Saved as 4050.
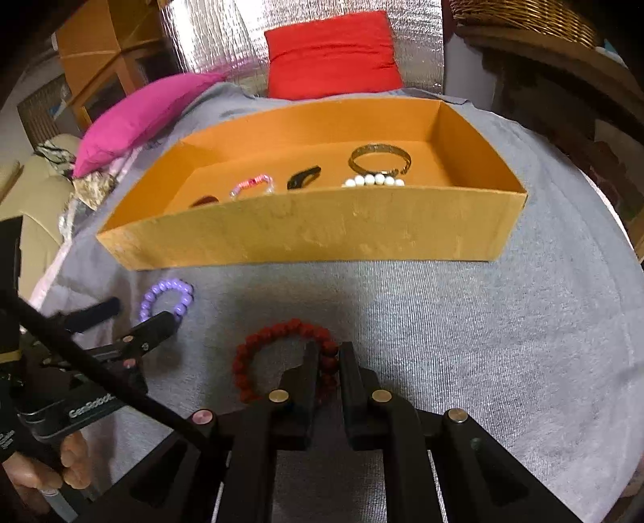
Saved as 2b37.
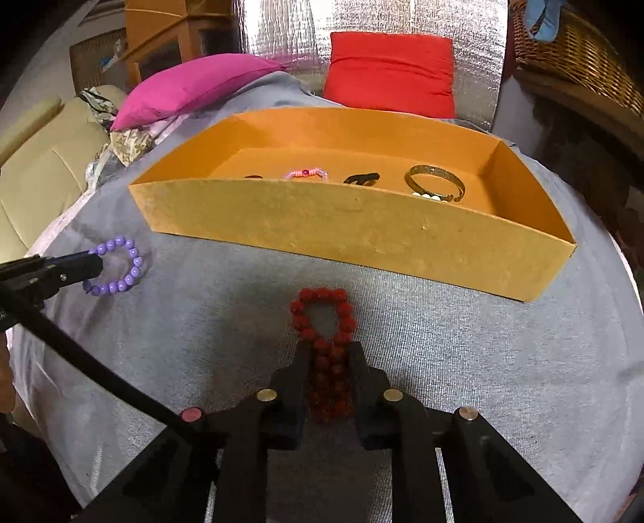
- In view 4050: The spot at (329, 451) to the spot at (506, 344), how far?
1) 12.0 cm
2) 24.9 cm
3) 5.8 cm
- 1
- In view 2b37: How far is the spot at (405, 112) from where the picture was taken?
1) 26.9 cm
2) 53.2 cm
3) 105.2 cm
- 2
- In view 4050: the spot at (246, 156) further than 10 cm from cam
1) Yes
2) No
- 1
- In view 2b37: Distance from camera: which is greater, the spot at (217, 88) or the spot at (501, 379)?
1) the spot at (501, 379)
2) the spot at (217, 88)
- 2
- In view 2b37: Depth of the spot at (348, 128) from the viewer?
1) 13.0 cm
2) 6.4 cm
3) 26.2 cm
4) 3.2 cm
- 3
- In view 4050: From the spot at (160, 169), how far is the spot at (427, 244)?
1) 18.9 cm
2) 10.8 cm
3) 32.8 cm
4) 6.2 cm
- 3
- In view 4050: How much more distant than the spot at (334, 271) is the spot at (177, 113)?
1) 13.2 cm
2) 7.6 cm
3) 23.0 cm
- 3
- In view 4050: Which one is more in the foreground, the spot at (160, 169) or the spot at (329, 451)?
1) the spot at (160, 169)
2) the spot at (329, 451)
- 2
